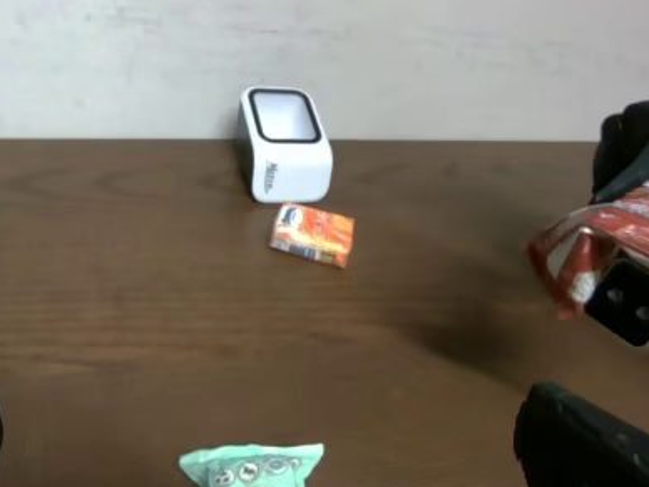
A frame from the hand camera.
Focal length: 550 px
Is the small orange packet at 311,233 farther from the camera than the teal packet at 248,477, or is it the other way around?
the small orange packet
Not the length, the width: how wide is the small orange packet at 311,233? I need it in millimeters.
about 75 mm
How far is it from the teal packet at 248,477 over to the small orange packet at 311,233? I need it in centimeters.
about 26 cm
